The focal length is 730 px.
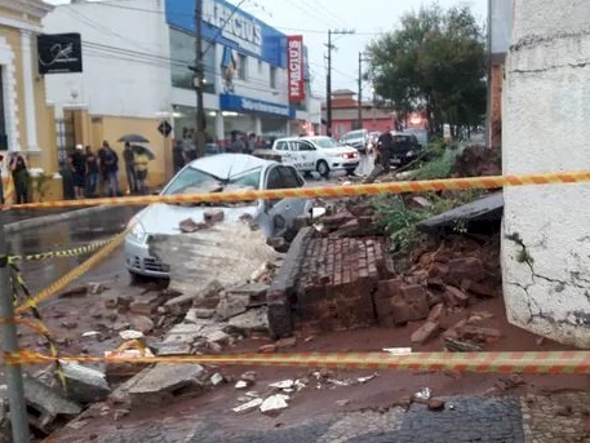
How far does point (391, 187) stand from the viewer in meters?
3.41

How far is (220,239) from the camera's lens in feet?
28.1

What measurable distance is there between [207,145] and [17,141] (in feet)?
50.6

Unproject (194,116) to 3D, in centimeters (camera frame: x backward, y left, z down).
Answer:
(-4145, 573, -595)

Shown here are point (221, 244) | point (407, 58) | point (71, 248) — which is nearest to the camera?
point (221, 244)

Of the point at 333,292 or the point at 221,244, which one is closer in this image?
the point at 333,292

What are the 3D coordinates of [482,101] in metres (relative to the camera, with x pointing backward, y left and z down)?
(-35.16, -9.08, -5.82)

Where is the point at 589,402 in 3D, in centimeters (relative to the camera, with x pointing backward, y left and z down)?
(-378, -154, 94)

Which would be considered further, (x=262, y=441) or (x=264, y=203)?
(x=264, y=203)

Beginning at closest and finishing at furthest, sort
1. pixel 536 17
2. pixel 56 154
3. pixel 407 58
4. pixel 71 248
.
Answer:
pixel 536 17
pixel 71 248
pixel 56 154
pixel 407 58

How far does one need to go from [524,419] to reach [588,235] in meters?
1.30

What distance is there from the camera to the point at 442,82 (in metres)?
34.6

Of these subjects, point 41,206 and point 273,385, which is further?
point 273,385

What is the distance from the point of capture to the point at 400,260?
693cm

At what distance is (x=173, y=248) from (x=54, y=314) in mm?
1501

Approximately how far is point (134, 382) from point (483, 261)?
9.43 ft

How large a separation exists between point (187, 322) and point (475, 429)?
153 inches

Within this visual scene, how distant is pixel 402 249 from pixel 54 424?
3.67 m

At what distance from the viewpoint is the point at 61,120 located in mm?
25117

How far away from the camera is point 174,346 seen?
20.1ft

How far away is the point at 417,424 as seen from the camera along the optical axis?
380 centimetres

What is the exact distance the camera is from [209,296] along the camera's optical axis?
7361 mm

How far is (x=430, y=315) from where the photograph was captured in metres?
5.41
